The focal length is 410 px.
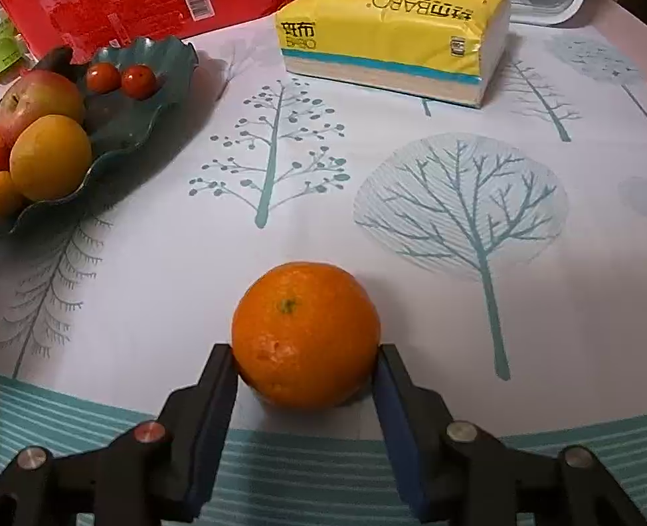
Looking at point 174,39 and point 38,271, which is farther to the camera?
point 174,39

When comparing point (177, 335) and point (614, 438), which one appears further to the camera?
point (177, 335)

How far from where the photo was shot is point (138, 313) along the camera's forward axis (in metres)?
0.159

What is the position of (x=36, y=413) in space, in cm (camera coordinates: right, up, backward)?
(-12.3, -6.7, -13.5)

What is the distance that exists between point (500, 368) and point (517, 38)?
26.5cm

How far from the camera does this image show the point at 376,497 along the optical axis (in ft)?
0.353

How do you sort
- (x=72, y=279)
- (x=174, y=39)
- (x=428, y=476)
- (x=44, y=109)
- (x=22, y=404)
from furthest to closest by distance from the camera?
1. (x=174, y=39)
2. (x=44, y=109)
3. (x=72, y=279)
4. (x=22, y=404)
5. (x=428, y=476)

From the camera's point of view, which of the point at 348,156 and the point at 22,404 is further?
the point at 348,156

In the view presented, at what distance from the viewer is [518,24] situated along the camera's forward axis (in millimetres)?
272

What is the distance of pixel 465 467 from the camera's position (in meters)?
0.067

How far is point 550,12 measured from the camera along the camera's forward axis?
26.0 cm

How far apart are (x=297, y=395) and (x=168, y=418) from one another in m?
0.036

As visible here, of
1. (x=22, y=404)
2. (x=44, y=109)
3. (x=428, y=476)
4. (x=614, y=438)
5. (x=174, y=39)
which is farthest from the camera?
(x=174, y=39)

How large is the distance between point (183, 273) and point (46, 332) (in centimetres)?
7.7

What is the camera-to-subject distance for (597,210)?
155 mm

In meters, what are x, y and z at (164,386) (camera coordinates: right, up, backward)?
(-0.059, -0.047, -0.138)

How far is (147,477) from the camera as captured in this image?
0.203 feet

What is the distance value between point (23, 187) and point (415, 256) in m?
0.216

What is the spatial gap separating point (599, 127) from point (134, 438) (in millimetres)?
256

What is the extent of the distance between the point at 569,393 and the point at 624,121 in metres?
0.181

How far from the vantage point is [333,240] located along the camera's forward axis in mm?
167

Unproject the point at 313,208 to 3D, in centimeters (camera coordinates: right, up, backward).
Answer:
(-0.4, 2.4, -17.9)

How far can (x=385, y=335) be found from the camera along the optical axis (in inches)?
5.48
